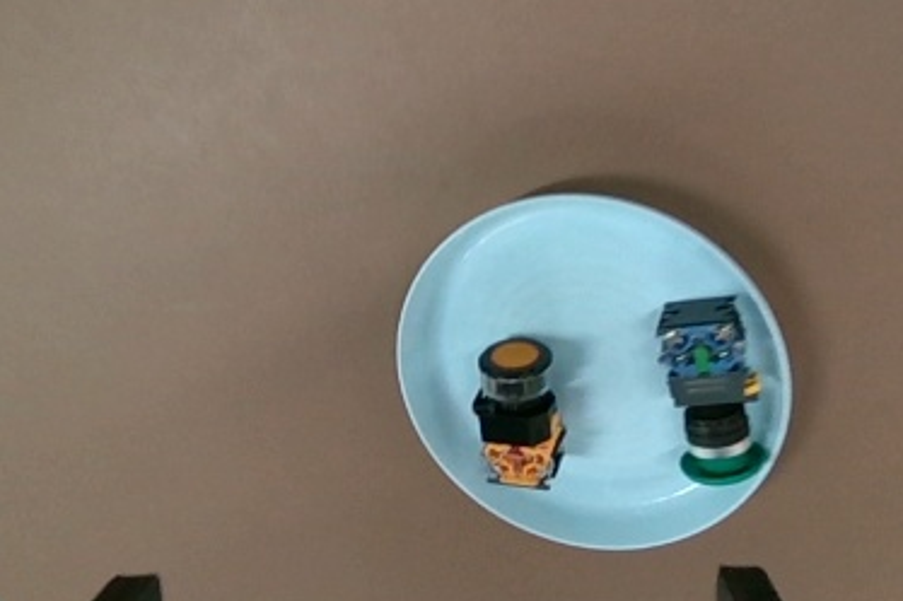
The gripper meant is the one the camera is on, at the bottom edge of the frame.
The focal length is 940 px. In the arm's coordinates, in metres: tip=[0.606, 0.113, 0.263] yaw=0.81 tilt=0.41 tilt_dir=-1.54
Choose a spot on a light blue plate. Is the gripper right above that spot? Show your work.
Light blue plate: pixel (563, 271)
Spot straight below the gripper: (662, 154)
Offset right in the picture ≈ -0.042 m
Offset up in the picture ≈ -0.058 m
Picture right, in the arm's axes = (cos(yaw), sin(yaw)) = (cos(0.81), sin(0.81)) = (0.689, 0.724)
Picture up, in the arm's axes = (-sin(yaw), cos(yaw)) = (-0.724, 0.689)
Move = offset right · picture right + offset up · picture up = -0.042 · (0.689, 0.724) + (-0.058) · (-0.724, 0.689) = (0.013, -0.070) m
New position = tip + move = (0.606, 0.113) + (0.013, -0.070) = (0.619, 0.043) m
Distance to move = √(0.013² + (-0.070)²) = 0.071 m
Lined up (within 0.02 m)? 0.071 ≥ 0.02, so no
